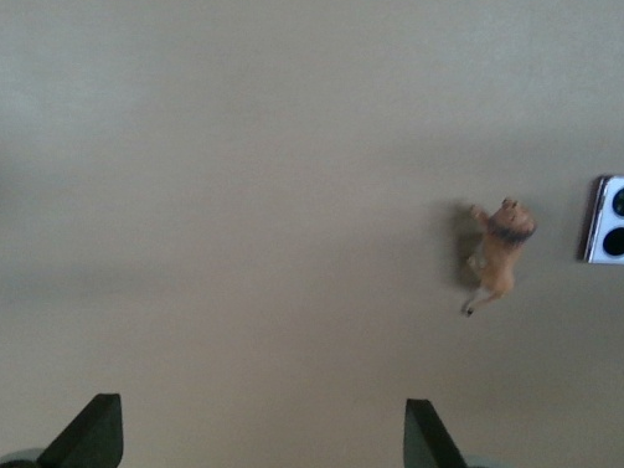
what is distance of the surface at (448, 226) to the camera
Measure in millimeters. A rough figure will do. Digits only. 476
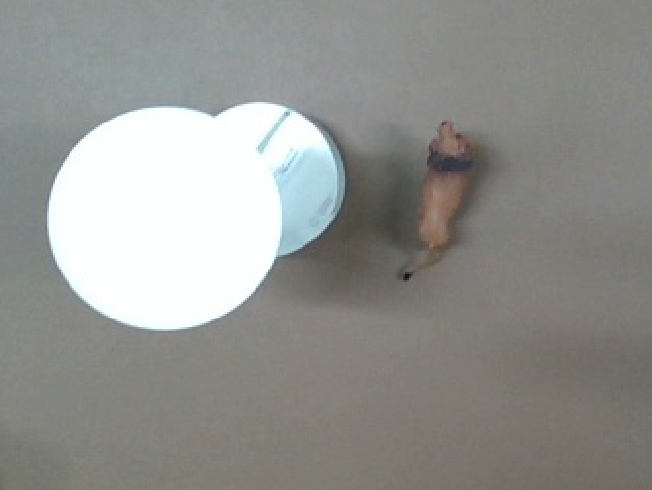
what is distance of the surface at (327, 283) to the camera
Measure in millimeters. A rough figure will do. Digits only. 629
